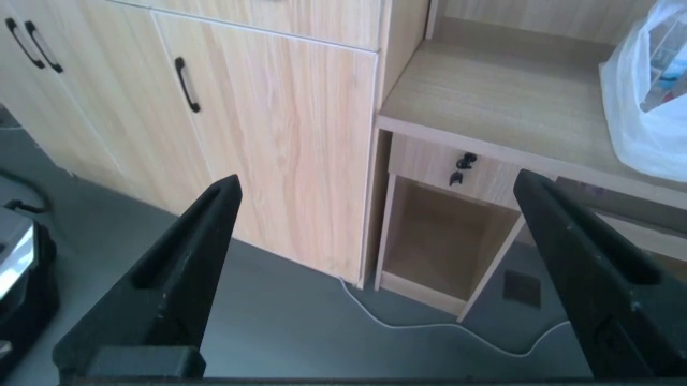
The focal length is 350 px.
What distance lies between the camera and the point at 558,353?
2.923ft

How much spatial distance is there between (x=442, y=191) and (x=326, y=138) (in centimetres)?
55.2

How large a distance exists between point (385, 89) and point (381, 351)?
25.22 inches

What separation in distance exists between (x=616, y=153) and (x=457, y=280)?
49.6 cm

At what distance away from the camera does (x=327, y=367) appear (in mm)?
852

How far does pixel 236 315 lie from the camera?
912 millimetres

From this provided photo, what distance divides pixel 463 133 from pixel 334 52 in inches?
8.98

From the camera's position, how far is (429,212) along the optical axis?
1.03 m

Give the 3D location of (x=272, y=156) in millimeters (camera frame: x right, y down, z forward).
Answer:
(-140, -89, 701)

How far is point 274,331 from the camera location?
0.89 metres

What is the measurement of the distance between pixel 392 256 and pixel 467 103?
0.48 m

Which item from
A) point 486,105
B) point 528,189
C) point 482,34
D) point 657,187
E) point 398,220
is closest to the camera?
point 528,189

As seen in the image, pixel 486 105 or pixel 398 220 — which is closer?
pixel 486 105

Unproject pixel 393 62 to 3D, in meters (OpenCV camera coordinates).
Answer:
(0.081, -0.219, 0.554)

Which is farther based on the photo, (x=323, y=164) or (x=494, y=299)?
(x=494, y=299)

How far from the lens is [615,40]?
2.285 ft

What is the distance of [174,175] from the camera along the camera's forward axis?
87.5 centimetres

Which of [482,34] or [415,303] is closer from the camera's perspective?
[482,34]

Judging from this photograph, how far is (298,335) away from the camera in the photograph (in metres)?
0.89

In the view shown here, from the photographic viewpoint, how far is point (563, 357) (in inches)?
34.82

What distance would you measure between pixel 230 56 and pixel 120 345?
0.59 metres

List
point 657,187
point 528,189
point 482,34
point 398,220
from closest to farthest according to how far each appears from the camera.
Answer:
point 528,189, point 657,187, point 482,34, point 398,220

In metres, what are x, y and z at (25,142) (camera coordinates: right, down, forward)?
(-1.110, -0.207, 1.221)
